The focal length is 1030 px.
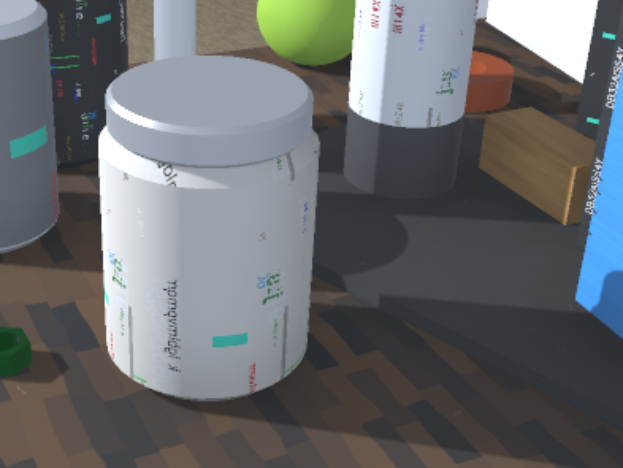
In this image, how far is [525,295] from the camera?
0.46 m

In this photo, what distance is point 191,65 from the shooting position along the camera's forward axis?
0.39 meters

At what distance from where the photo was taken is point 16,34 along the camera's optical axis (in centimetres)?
43.1

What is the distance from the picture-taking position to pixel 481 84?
25.64 inches

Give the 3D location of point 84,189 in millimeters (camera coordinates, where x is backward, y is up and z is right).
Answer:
(-538, 24, -120)

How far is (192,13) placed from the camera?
472 mm

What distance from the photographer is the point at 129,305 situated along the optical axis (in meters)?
0.38

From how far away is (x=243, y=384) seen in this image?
1.262 feet

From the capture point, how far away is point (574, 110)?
26.45 inches

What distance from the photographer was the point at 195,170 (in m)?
0.34
